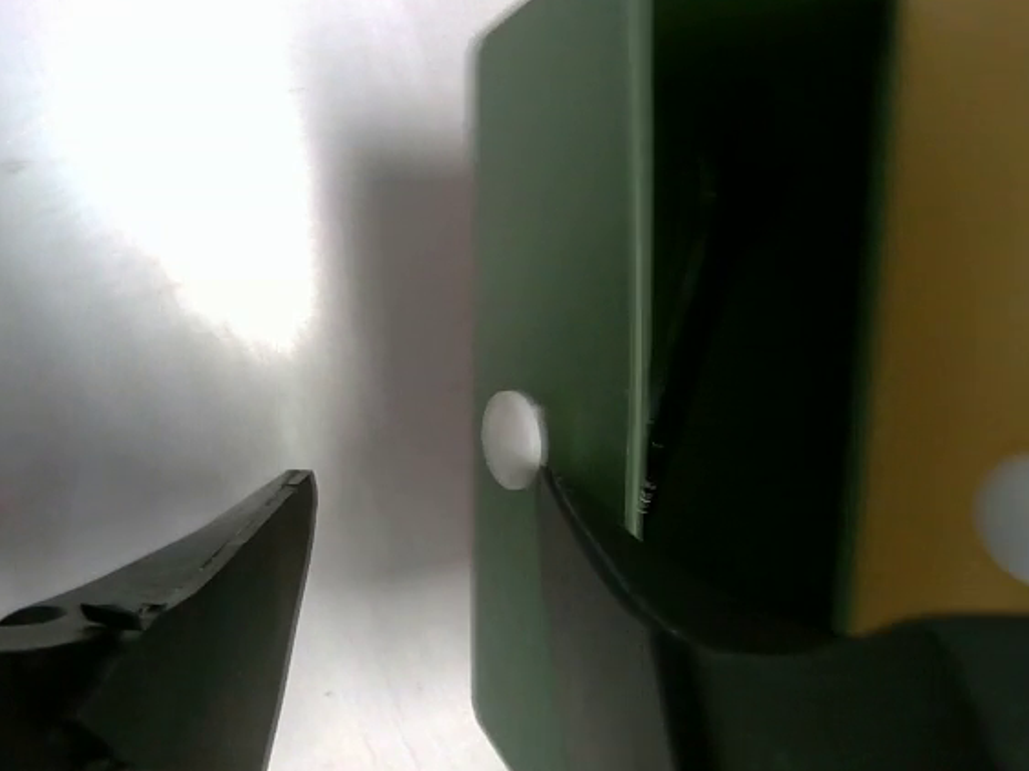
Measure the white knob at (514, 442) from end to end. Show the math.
Real size ≈ 2.1 cm
Edges: (514, 391), (514, 490)
Size in pixels = 490 - 391 = 99 px
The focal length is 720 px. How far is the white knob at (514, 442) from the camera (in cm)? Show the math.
Depth = focal length × real size / size in pixels = 720 × 2.1 / 99 = 15.3 cm
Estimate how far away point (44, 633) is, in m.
0.067
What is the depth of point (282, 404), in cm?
24.5
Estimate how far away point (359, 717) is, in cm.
27.7
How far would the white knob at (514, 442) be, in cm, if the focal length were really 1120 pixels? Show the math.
Depth = focal length × real size / size in pixels = 1120 × 2.1 / 99 = 23.8 cm
